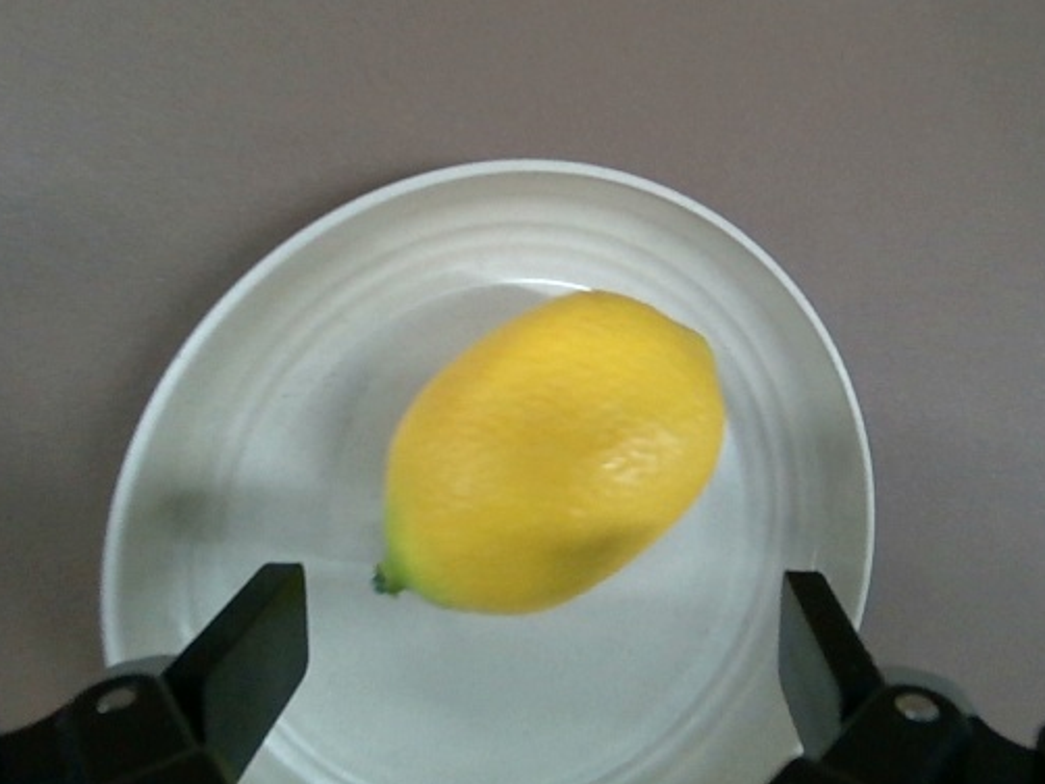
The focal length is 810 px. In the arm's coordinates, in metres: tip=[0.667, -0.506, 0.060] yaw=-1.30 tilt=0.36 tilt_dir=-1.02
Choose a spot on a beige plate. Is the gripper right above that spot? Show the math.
Beige plate: at (298, 358)
Where the gripper would land: (545, 609)
Gap right in the picture ≈ -0.047 m
Gap up in the picture ≈ 0.050 m
Picture right, in the arm's axes = (cos(yaw), sin(yaw)) = (cos(-1.30), sin(-1.30)) = (0.267, -0.964)
Picture up, in the arm's axes = (-sin(yaw), cos(yaw)) = (0.964, 0.267)
Move = gap right · picture right + gap up · picture up = -0.047 · (0.267, -0.964) + 0.050 · (0.964, 0.267) = (0.036, 0.059) m
Goal = tip + move = (0.667, -0.506) + (0.036, 0.059) = (0.703, -0.447) m
Length of the move = √(0.036² + 0.059²) = 0.069 m
Lined up (within 0.02 m)? 0.069 ≥ 0.02, so no
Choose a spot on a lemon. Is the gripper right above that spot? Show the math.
Lemon: at (554, 452)
Where the gripper would land: (545, 609)
Gap right in the picture ≈ 0.000 m
Gap up in the picture ≈ 0.033 m
Picture right, in the arm's axes = (cos(yaw), sin(yaw)) = (cos(-1.30), sin(-1.30)) = (0.267, -0.964)
Picture up, in the arm's axes = (-sin(yaw), cos(yaw)) = (0.964, 0.267)
Move = gap right · picture right + gap up · picture up = 0.000 · (0.267, -0.964) + 0.033 · (0.964, 0.267) = (0.032, 0.009) m
Goal = tip + move = (0.667, -0.506) + (0.032, 0.009) = (0.699, -0.497) m
Length of the move = √(0.032² + 0.009²) = 0.033 m
Lined up (within 0.02 m)? 0.033 ≥ 0.02, so no
